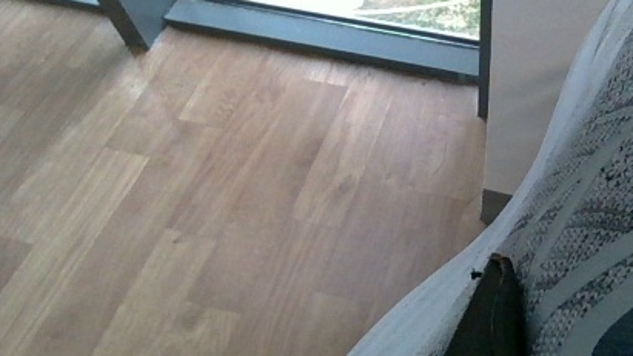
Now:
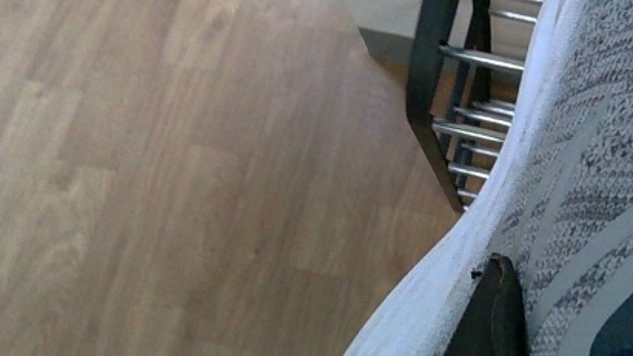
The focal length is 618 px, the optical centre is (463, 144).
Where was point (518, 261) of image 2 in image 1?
on the gripper
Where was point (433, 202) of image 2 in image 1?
hidden
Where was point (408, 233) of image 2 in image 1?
out of view
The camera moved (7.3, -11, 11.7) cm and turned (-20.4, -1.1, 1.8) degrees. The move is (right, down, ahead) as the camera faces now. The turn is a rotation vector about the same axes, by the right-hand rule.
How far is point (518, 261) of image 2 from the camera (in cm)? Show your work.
Match in image 1: it moves with the camera, so can't triangulate
Depth by eye ≈ 9.6 cm
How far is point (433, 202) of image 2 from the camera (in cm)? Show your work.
Match in image 1: hidden, so can't triangulate
Depth by eye ≈ 87.6 cm
